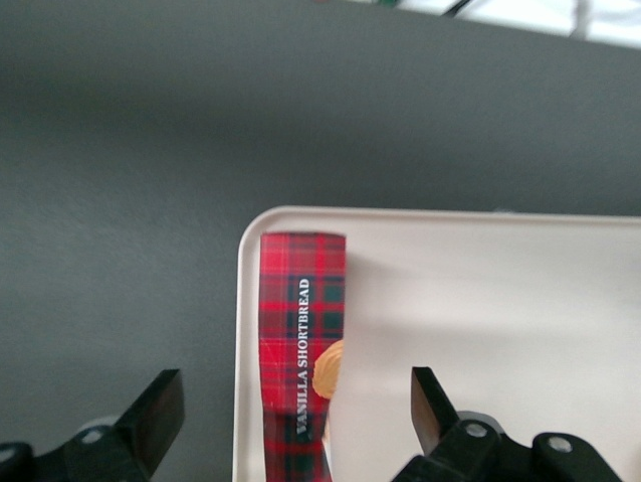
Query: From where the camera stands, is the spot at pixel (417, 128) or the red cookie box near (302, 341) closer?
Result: It's the red cookie box near (302, 341).
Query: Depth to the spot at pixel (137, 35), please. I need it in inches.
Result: Close to 11.2 in.
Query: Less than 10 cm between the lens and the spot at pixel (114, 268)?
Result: no
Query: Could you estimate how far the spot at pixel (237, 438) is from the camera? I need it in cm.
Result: 26.0 cm, roughly.
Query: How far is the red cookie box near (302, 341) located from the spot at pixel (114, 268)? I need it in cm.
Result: Looks like 16.5 cm.
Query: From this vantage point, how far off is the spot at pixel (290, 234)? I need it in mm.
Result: It's 181 mm away.
